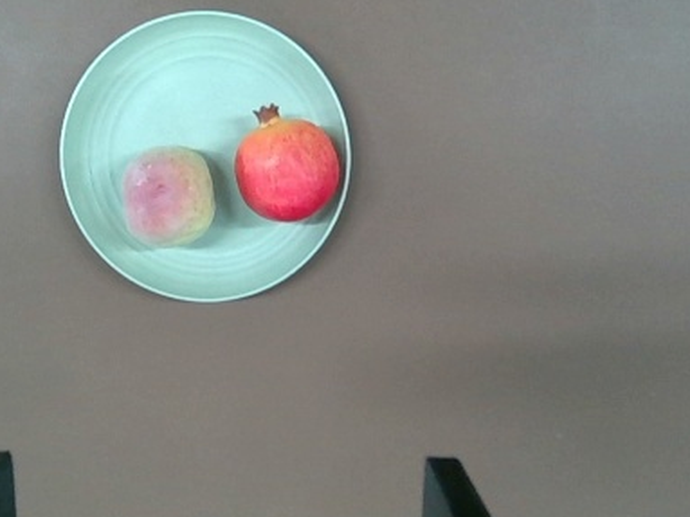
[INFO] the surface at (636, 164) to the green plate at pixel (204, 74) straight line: 354 mm
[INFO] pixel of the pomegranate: (287, 168)
